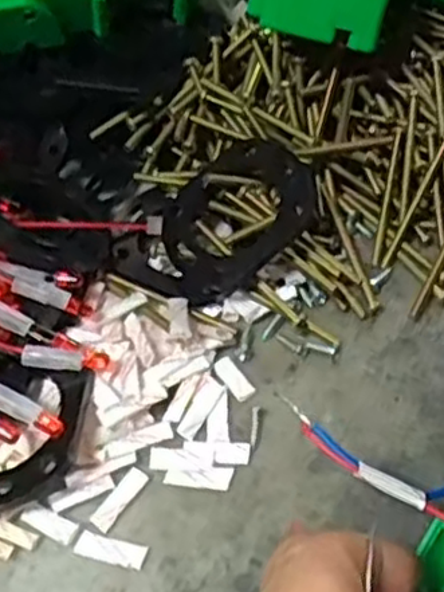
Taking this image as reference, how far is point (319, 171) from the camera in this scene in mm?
308

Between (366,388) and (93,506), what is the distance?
96mm

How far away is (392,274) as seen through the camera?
0.297 m

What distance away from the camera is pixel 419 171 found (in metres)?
0.302

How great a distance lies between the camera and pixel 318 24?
27.8 centimetres

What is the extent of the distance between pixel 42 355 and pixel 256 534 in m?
0.089

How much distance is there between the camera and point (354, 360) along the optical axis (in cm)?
27.7

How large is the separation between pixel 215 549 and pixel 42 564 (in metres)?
0.052

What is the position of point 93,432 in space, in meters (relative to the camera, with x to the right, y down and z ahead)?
(-0.041, 0.044, 0.266)

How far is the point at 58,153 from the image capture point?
1.076 feet

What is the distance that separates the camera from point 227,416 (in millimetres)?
269

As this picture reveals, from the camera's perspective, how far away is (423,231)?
1.000ft

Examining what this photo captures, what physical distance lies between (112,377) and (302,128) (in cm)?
12.3

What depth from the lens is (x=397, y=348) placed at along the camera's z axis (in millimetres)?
279

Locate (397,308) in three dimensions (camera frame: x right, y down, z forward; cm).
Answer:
(6.6, 0.5, 28.8)

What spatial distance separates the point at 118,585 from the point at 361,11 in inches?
8.05

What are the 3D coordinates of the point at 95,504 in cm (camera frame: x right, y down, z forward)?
(-3.8, 6.5, 25.7)
